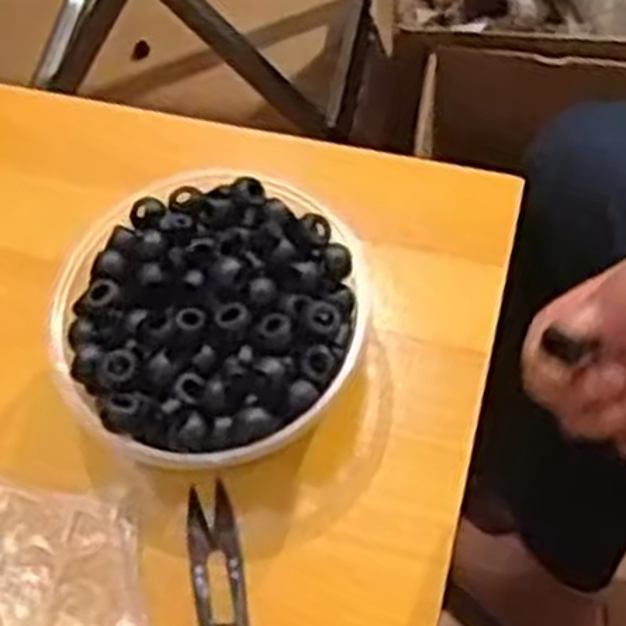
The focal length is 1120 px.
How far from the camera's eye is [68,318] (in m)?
0.523

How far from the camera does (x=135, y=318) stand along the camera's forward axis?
1.687 feet

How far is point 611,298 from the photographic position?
0.441 metres

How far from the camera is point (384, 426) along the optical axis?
0.543m

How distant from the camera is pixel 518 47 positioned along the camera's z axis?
933 mm

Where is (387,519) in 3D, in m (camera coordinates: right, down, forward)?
(0.034, 0.091, 0.515)

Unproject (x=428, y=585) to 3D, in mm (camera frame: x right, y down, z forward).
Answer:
(51, 117, 503)

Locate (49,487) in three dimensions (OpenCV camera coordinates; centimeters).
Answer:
(-12.2, 7.9, 54.0)

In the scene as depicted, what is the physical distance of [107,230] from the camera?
21.43 inches

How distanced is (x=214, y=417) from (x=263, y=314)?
5.0 cm

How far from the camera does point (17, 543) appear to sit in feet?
1.729

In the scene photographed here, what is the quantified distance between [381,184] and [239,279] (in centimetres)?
11.5

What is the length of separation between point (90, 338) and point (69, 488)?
2.97 inches

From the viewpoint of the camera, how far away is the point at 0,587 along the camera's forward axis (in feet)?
1.691

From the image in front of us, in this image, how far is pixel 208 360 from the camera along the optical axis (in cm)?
49.7

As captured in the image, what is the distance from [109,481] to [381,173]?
0.676ft
